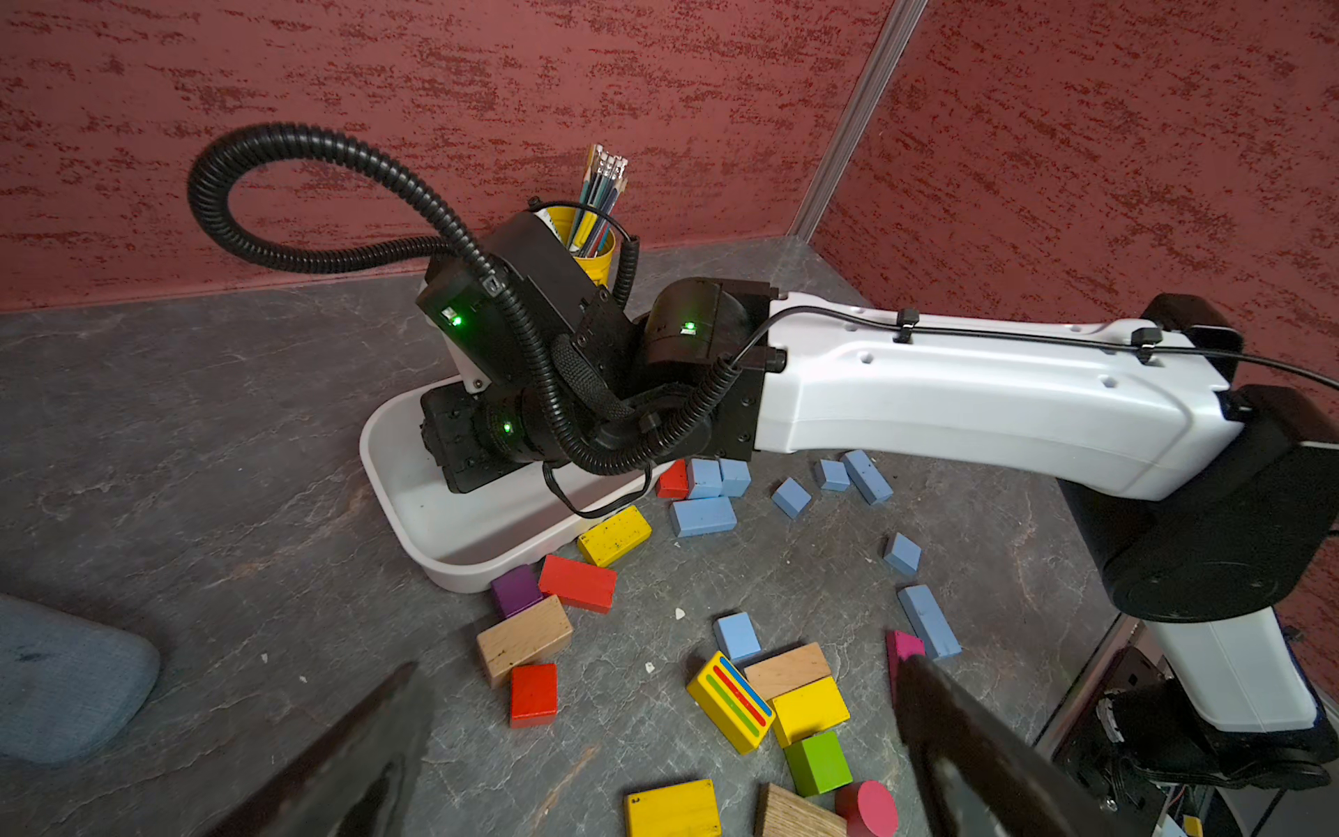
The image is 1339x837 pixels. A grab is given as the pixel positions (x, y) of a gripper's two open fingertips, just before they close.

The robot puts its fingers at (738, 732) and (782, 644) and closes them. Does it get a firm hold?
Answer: No

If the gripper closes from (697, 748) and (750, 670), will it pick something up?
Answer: Yes

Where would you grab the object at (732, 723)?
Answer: [[697, 737], [750, 679]]

